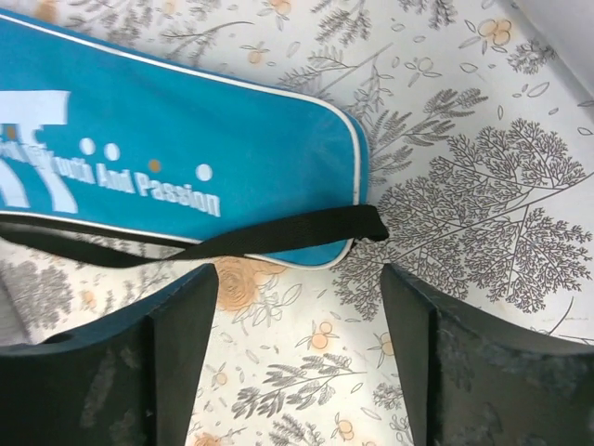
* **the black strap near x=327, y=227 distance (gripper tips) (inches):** 2.2
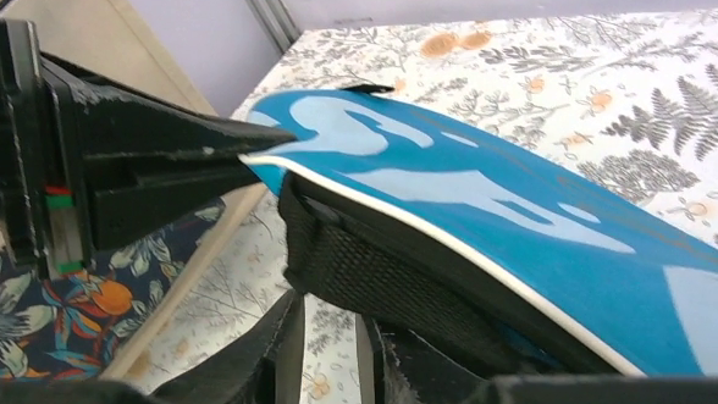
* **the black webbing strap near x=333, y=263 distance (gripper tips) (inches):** 1.0
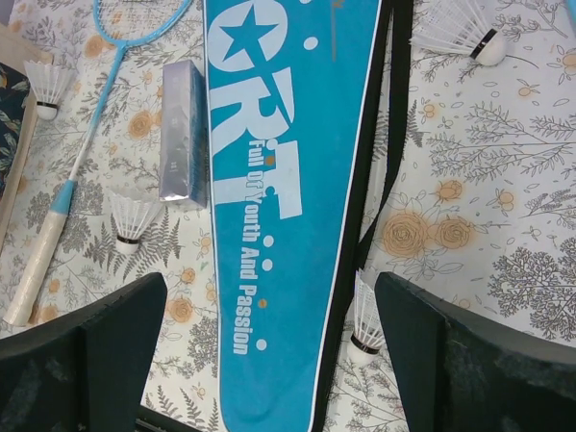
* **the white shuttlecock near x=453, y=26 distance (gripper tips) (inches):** 13.9
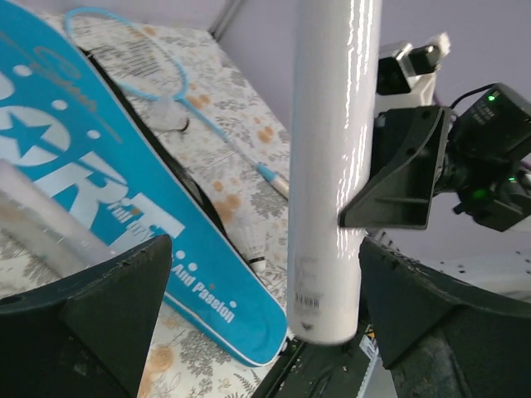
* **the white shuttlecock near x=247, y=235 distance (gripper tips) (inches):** 15.3
